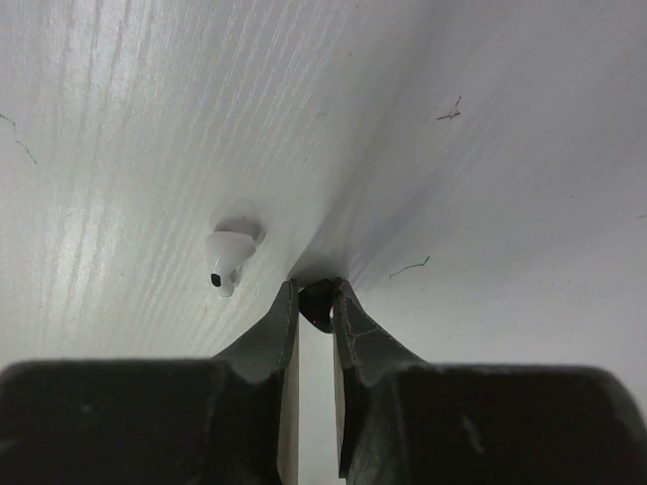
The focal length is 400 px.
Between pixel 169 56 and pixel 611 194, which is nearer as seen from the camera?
pixel 169 56

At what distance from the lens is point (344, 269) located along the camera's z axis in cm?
14.8

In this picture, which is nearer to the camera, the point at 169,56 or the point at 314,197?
the point at 169,56

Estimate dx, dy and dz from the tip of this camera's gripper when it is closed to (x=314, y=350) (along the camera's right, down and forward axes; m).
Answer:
(-0.002, 0.032, 0.033)

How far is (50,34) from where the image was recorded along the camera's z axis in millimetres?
93

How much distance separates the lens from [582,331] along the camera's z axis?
17.9 cm

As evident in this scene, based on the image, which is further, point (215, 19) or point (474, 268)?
point (474, 268)

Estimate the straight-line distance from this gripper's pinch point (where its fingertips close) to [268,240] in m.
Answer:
0.028

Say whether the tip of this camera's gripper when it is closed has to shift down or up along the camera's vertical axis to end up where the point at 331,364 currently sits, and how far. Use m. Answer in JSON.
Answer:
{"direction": "down", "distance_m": 0.042}

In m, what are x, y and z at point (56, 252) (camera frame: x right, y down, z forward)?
(-0.095, 0.003, 0.139)

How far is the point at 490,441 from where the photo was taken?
31 mm

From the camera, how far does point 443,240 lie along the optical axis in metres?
0.140

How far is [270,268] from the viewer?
5.75 inches

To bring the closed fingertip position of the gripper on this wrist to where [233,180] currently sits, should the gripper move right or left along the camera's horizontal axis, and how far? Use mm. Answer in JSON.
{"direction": "left", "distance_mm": 26}

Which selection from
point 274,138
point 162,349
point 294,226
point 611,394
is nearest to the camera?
point 611,394

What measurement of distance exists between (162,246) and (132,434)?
0.116m

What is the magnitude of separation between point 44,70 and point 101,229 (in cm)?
5.2

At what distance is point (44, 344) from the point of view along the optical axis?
175mm

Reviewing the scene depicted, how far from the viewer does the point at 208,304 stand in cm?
16.0

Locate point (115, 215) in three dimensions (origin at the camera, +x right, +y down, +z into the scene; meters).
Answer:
(-0.068, -0.009, 0.129)

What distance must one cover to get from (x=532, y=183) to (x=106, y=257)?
14.7cm

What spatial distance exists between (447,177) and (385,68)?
0.130ft

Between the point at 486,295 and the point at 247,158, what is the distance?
0.109 m

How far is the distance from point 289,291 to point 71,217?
0.250 feet

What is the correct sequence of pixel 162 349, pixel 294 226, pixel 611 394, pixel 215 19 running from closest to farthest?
1. pixel 611 394
2. pixel 215 19
3. pixel 294 226
4. pixel 162 349

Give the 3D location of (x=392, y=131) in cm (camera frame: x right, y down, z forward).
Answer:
(2.0, -3.2, 11.2)

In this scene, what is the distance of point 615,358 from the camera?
194mm
